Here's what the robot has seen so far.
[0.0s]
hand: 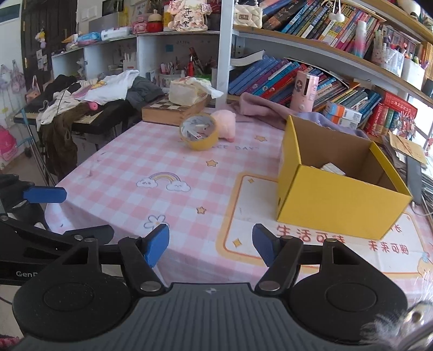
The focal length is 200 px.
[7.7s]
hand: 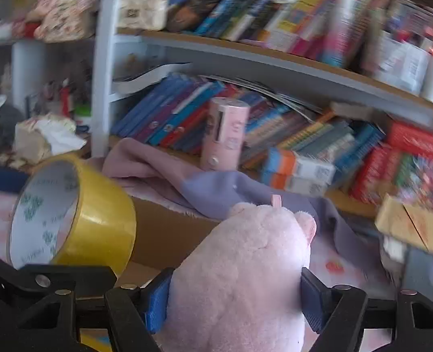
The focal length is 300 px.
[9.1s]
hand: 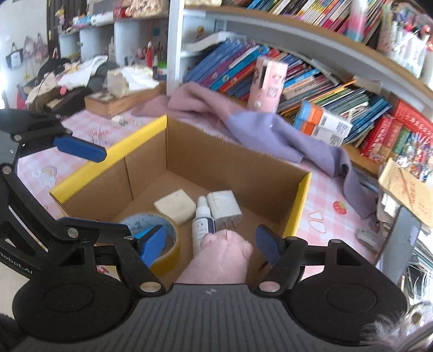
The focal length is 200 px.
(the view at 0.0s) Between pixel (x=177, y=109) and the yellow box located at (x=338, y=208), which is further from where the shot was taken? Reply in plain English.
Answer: Pixel (x=177, y=109), I'd say.
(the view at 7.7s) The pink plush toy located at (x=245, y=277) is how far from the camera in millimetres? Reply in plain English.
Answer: About 110 millimeters from the camera.
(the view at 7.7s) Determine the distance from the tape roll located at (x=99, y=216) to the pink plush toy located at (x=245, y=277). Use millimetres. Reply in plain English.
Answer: 78 millimeters or so.
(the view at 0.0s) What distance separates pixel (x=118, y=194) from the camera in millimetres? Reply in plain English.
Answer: Looks like 349 millimeters.
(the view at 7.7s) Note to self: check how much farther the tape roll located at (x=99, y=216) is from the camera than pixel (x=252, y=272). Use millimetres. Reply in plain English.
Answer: Roughly 30 millimeters.
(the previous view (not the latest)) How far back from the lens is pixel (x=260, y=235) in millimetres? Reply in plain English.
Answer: Roughly 125 millimeters from the viewpoint.
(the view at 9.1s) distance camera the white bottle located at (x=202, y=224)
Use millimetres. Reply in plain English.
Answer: Approximately 266 millimeters.
